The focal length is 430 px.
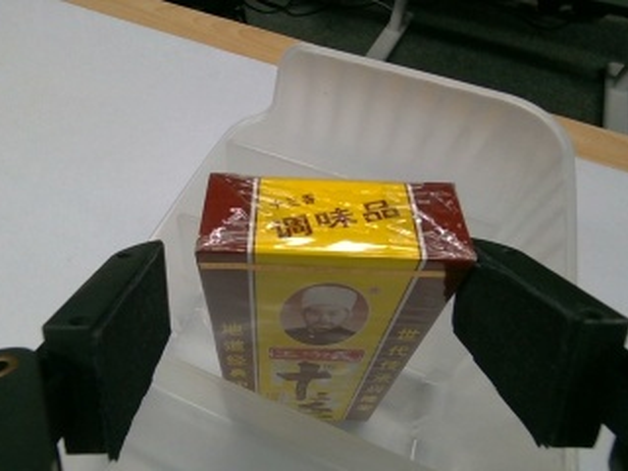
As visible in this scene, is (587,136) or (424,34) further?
(424,34)

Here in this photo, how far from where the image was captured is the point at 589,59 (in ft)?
5.190

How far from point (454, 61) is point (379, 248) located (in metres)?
1.581

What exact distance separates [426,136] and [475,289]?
128 millimetres

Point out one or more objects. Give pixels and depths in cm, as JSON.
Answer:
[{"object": "tray", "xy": [491, 148], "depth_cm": 19.7}]

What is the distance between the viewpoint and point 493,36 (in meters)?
1.598

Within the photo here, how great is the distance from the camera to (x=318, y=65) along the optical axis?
0.194 m

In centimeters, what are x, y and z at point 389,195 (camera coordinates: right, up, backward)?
(1.6, 0.9, -9.4)

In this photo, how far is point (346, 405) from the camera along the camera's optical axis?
0.575 feet

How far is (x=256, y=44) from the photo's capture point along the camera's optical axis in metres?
0.369

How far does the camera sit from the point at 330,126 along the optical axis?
0.212 meters

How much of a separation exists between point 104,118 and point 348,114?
0.183 metres

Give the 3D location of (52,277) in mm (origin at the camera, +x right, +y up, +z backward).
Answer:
(-141, -23, -217)

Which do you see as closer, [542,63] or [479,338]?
[479,338]

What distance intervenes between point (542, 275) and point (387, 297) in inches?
1.55

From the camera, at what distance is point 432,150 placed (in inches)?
8.13

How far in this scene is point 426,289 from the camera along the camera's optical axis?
9.2 cm

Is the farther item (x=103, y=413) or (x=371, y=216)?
(x=371, y=216)
